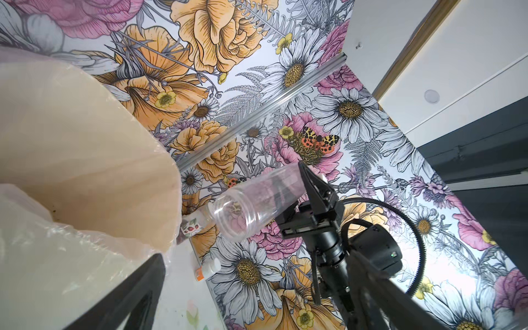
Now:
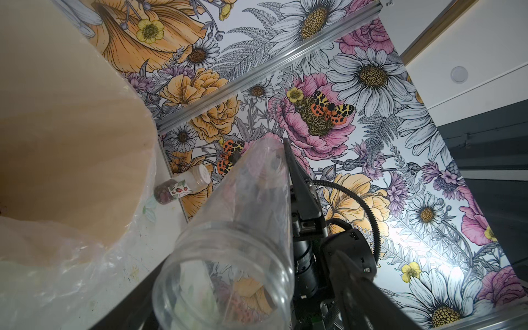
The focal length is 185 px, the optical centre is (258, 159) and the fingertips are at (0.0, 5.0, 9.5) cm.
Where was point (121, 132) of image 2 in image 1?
[154, 179]
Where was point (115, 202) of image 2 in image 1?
[160, 228]
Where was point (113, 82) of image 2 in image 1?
[150, 143]
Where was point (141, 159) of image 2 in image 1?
[172, 196]
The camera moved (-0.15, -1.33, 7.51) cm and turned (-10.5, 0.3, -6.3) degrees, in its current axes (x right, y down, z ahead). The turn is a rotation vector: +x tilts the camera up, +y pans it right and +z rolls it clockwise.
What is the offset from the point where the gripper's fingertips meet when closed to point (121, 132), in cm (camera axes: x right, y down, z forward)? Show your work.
Match in image 1: (154, 179)
Lens distortion: small
With the camera's turn undone = (154, 179) rotated by (10.5, -0.3, 6.3) degrees = (153, 133)
Disparity in x = 153 - 121 = 32 px
Pixels from centre = 153 - 258 = -105 px
Depth = (focal length · move right - pixels from centre · move ahead) / disparity = (185 · (-0.15) - (-105) · 7.51) / 32 = (-27.75 - (-788.55)) / 32 = 760.8 / 32 = 23.8 cm
Right of the camera ≈ -17.6 cm
Down from the camera ≈ -3.3 cm
From the fingertips = (right, down, depth) - fingertips = (-17.6, -3.3, 23.8) - (0.0, 5.0, 9.5) = (-17.6, -8.3, 14.3) cm
Between the fingers? no
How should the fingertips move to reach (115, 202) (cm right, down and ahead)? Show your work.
Match in image 1: (160, 228)
Lens distortion: small
With the camera's turn undone = (160, 228) rotated by (10.5, -0.3, 6.3) degrees = (158, 181)
Disparity in x = 158 - 115 = 43 px
Pixels from centre = 158 - 258 = -100 px
Depth = (focal length · move right - pixels from centre · move ahead) / disparity = (185 · (-0.15) - (-100) · 7.51) / 43 = (-27.75 - (-751)) / 43 = 723.25 / 43 = 16.8 cm
Right of the camera ≈ -12.9 cm
Down from the camera ≈ 3.7 cm
From the fingertips = (right, down, depth) - fingertips = (-12.9, 3.7, 16.8) - (0.0, 5.0, 9.5) = (-12.9, -1.3, 7.3) cm
Between the fingers? no
